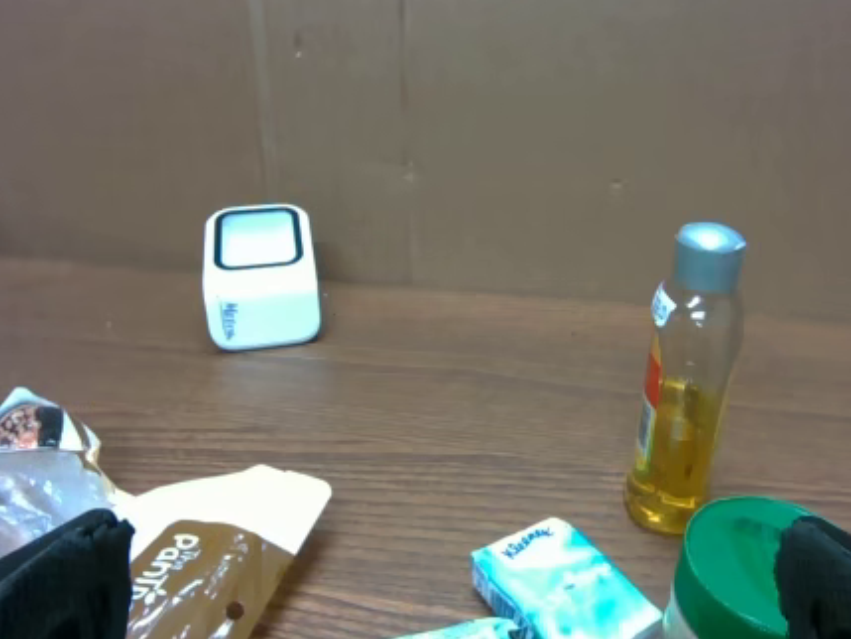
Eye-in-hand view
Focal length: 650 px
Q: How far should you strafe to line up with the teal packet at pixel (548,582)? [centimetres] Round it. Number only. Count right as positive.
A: +3
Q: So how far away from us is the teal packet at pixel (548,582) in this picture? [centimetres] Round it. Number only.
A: 28
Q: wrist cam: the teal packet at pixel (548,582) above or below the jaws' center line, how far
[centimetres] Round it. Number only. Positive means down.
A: +16
